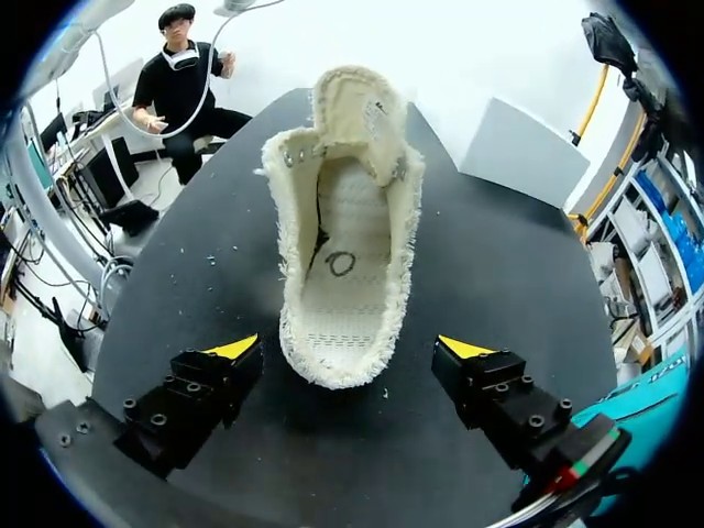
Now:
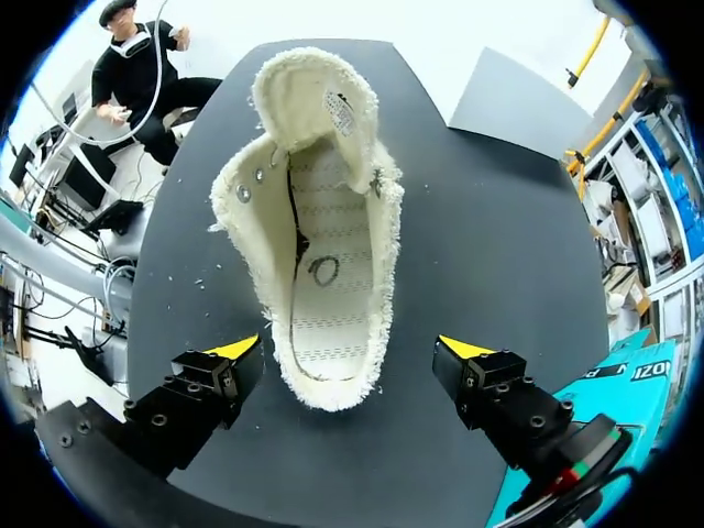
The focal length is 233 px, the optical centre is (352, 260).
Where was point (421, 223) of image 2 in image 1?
[433, 242]
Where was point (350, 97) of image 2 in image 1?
[386, 103]
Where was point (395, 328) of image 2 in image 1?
[405, 328]
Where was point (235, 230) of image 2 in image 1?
[277, 179]
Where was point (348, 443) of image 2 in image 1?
[340, 456]
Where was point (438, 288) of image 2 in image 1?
[448, 298]
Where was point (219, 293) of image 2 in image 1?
[229, 271]
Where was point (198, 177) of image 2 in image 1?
[230, 176]
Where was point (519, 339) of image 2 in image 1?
[530, 357]
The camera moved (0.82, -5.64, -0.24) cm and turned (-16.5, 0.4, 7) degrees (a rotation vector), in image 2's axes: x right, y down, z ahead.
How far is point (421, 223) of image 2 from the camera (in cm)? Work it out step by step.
Same point in image 1: (433, 242)
Lens distortion: small
With the camera's turn undone = (433, 242) rotated by (16.5, -0.4, -7) degrees = (430, 161)
Shift in y = 161 - 223 = -62 px
Pixels from centre = 161 - 260 = -99 px
Depth = (focal length * move down - pixels from centre * move ahead) / shift = (233 * (-5.64) - (-99) * (-0.24)) / (-62) = (-1314.12 - 23.76) / (-62) = -1337.88 / (-62) = 21.6 cm
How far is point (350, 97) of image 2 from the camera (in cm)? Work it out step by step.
Same point in image 1: (386, 103)
Lens distortion: too large to triangulate
Estimated depth ~ 9.1 cm
